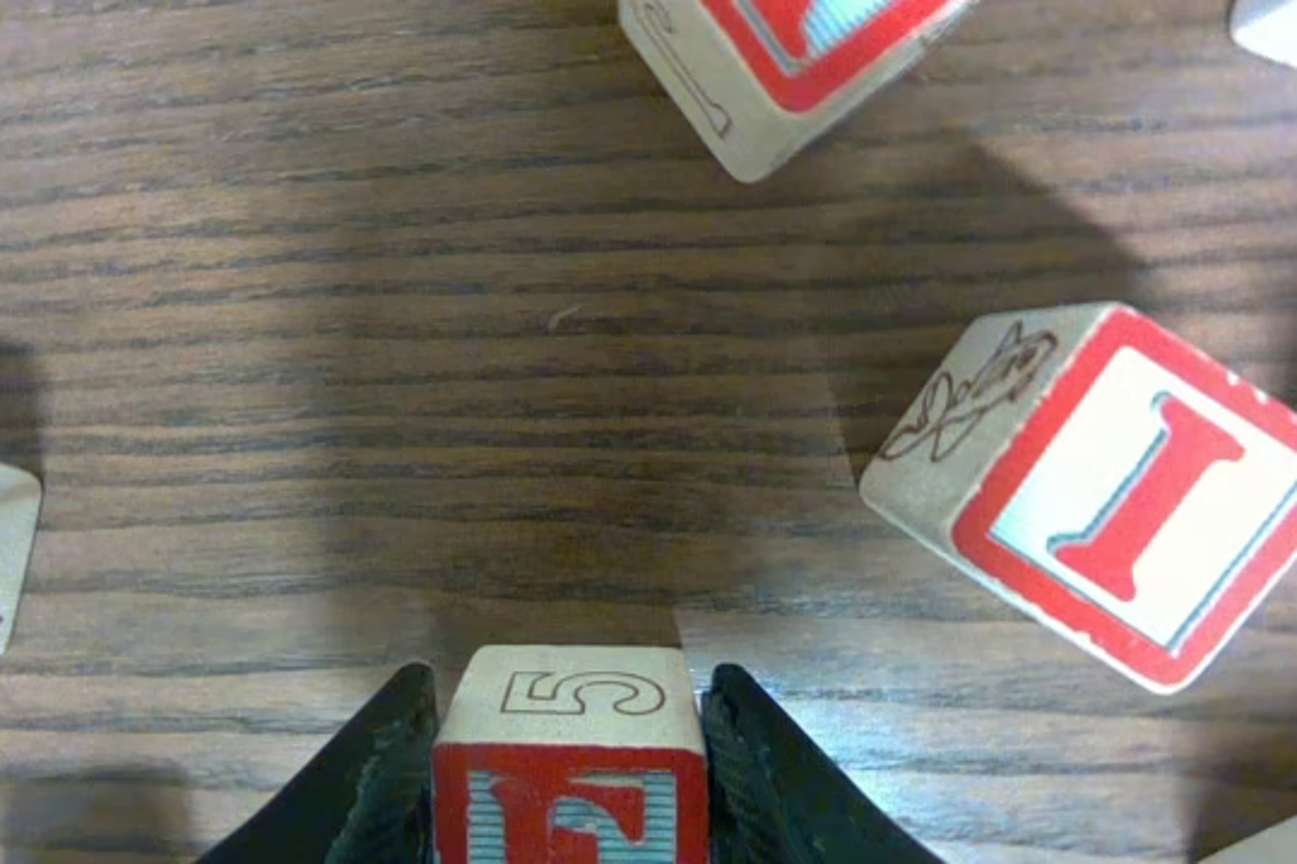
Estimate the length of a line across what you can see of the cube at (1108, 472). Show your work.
Actual size: about 3.0 cm
Endpoints: (1018, 608), (1192, 347)
Size in pixels = sqrt((1192 - 1018)^2 + (608 - 347)^2) = 314 px
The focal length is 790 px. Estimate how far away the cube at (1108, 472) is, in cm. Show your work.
Distance = focal length * actual size / size in pixels = 790 * 3.0 / 314 = 7.5 cm
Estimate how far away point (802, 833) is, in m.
0.060
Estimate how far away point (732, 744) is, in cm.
7.6
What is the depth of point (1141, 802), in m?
0.109
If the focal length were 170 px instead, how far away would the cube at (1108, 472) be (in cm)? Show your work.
Distance = focal length * actual size / size in pixels = 170 * 3.0 / 314 = 1.6 cm
